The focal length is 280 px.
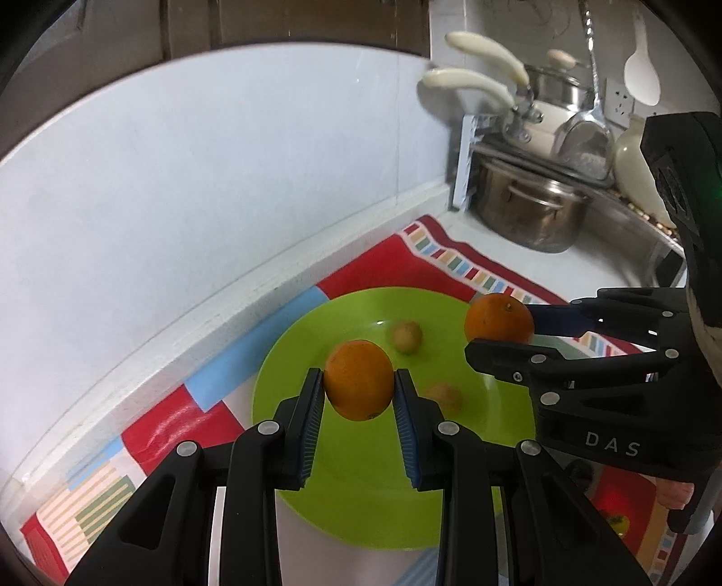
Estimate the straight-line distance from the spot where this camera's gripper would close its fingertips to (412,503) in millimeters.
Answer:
97

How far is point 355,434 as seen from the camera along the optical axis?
0.181 metres

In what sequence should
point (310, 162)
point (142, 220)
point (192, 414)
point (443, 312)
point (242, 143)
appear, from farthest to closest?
point (443, 312), point (310, 162), point (192, 414), point (242, 143), point (142, 220)

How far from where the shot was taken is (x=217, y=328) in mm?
208

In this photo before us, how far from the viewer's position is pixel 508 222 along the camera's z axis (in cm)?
34.4

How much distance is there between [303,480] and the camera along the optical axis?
0.215 feet

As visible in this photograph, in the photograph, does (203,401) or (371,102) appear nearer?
(203,401)

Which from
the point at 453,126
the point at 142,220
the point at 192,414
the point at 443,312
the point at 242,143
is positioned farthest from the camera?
the point at 453,126

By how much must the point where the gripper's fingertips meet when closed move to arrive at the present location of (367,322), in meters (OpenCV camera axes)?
(0.009, -0.020, 0.114)

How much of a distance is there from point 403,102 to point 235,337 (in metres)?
0.304

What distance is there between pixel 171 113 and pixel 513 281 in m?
0.366

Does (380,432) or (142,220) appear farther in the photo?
(380,432)

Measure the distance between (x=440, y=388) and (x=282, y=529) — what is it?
5.86 inches

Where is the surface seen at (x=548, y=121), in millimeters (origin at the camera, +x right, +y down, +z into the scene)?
(249, -241, 237)

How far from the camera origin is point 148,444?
0.521 feet

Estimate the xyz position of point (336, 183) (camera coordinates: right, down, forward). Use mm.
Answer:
(-20, -118, 250)

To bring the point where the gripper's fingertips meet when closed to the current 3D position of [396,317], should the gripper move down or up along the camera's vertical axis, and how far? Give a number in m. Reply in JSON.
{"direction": "up", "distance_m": 0.024}

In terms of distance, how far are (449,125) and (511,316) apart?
1.149 ft

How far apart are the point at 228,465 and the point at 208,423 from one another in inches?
6.05

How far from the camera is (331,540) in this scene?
0.130m

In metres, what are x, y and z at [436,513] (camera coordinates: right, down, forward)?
(0.048, 0.128, 0.130)

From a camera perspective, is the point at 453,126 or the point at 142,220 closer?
the point at 142,220

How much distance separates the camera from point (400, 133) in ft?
0.901

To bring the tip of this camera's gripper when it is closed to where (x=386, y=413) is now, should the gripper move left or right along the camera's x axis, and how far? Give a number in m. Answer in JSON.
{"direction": "right", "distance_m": 0.022}

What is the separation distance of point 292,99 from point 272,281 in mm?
158

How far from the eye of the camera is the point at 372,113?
0.231 meters

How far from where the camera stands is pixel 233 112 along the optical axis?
0.142 m
